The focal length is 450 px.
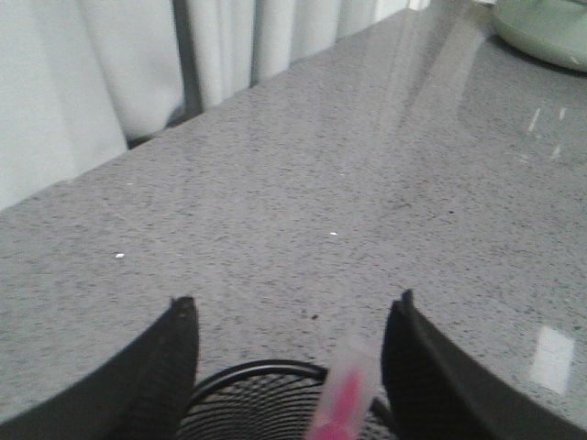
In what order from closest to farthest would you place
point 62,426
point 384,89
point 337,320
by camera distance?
point 62,426, point 337,320, point 384,89

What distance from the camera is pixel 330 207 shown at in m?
0.366

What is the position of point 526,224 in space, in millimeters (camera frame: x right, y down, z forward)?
(193, 19, 378)

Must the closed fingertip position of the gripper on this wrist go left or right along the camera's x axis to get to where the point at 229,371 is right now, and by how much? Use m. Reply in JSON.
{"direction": "left", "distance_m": 0.021}

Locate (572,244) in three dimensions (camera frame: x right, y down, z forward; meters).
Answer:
(0.223, 0.034, 0.365)

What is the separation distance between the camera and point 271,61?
0.527m

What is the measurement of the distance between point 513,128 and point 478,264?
9.11 inches

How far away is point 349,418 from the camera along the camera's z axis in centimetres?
13.8

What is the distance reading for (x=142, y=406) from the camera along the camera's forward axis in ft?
0.233

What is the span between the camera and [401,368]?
0.098m

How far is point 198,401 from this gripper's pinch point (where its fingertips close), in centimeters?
5.1

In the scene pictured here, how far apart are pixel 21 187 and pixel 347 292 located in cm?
24.3

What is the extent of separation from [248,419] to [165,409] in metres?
0.079

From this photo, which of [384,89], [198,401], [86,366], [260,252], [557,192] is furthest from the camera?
[384,89]

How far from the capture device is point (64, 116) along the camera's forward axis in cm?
31.8

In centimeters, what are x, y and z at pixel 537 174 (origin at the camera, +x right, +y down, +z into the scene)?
(23.2, -2.6, 43.5)

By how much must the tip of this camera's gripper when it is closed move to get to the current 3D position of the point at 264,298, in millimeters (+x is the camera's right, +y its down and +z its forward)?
(-19, 29, 174)

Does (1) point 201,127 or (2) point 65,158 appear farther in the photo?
(1) point 201,127

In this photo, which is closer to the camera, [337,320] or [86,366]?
[86,366]

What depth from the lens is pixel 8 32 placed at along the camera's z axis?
0.262 m

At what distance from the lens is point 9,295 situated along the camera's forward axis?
270mm

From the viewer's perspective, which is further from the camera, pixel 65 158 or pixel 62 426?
pixel 65 158

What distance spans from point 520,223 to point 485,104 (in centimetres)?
21.2

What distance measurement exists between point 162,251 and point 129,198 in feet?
0.204

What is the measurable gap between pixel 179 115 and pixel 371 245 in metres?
0.256

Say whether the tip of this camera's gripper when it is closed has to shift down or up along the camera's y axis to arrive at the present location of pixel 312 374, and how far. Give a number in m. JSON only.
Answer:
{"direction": "down", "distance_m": 0.025}

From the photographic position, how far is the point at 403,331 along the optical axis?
0.318ft
